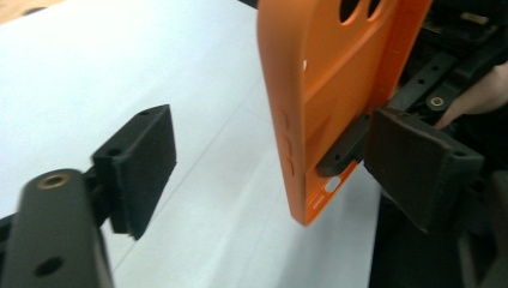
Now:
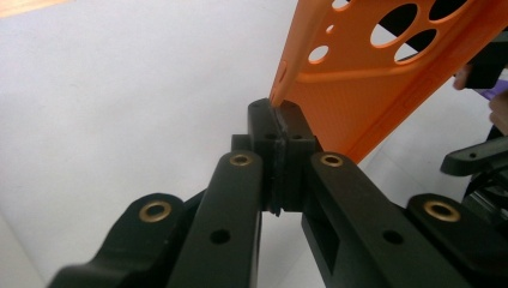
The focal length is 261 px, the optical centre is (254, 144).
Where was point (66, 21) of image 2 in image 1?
out of view
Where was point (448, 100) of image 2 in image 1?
hidden
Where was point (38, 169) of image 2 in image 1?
out of view
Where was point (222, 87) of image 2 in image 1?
[128, 119]
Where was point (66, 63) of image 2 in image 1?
out of view
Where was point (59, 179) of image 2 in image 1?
out of view
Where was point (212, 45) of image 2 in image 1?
[110, 76]
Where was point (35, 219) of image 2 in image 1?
out of view
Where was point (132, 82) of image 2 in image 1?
[16, 138]
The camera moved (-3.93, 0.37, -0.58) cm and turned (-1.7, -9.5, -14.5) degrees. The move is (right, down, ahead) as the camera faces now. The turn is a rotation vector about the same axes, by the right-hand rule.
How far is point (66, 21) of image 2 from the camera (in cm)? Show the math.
Same point in image 1: out of view, so can't triangulate
Depth by eye ≈ 29.8 cm
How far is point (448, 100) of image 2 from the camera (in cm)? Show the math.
Same point in image 1: hidden, so can't triangulate
Depth by eye ≈ 40.3 cm
